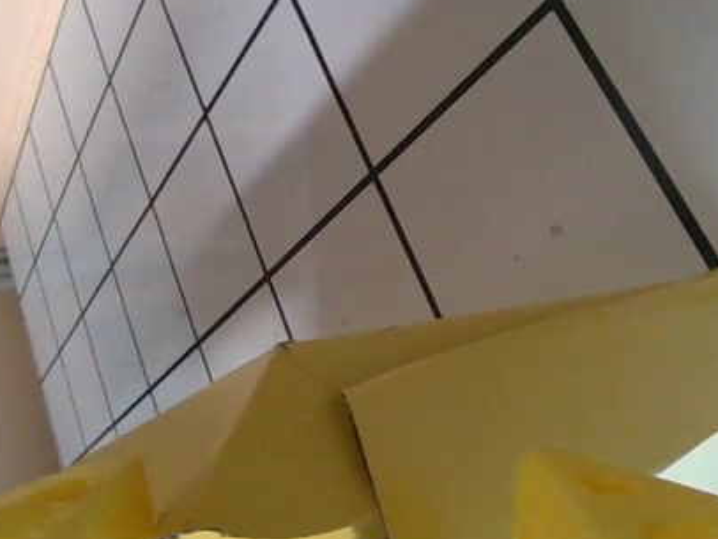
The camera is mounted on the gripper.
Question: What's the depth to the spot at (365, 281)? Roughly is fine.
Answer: The camera is 30 cm from the spot at (365, 281).

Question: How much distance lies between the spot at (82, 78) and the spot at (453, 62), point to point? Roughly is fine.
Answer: I get 38 cm.

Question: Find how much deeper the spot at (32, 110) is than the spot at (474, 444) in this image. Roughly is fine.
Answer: by 52 cm

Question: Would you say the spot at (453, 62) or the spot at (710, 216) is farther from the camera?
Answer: The spot at (453, 62) is the more distant one.

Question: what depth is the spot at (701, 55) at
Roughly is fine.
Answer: It's 18 cm away.

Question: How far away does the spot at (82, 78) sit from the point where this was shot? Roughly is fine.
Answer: Looks like 52 cm.

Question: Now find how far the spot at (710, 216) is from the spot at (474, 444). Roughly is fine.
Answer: Best guess: 11 cm.

